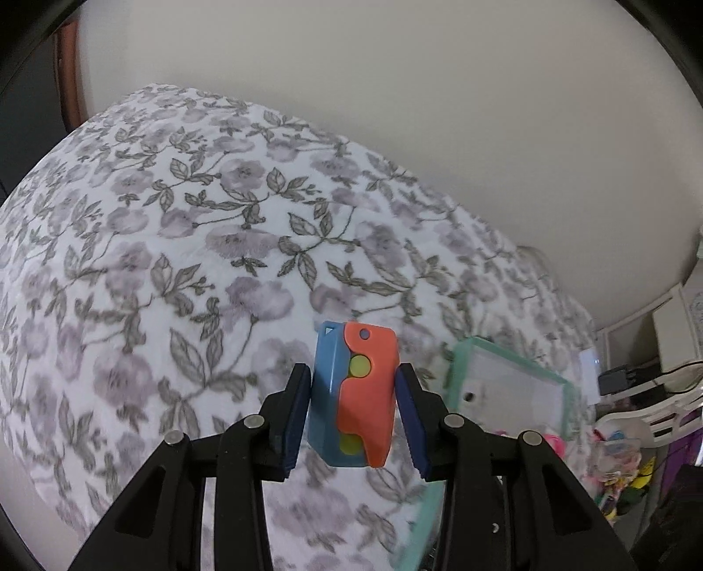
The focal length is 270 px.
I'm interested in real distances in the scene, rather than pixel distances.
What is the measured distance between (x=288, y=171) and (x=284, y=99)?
22.5 centimetres

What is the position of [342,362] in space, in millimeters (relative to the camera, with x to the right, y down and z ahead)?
(-3, 28, 121)

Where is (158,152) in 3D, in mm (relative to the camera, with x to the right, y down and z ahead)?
(-296, -230, 290)

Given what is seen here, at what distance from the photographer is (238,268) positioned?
0.854 ft

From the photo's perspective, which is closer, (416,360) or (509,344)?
(416,360)

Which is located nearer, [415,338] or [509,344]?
[415,338]

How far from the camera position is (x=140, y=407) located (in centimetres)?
17.4

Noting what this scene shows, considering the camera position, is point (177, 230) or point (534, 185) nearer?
point (177, 230)

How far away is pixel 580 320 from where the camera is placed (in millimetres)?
437

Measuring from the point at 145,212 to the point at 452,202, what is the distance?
46.8 cm

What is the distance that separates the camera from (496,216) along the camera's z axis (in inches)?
17.31

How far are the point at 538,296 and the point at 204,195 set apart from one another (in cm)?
54.9

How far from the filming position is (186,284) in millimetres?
233

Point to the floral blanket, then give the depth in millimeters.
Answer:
[176,264], 238 millimeters

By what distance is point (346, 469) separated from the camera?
0.695 ft

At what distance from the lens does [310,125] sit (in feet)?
1.32

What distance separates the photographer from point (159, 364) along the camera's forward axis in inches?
7.74

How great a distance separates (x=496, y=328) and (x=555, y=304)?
21.9cm
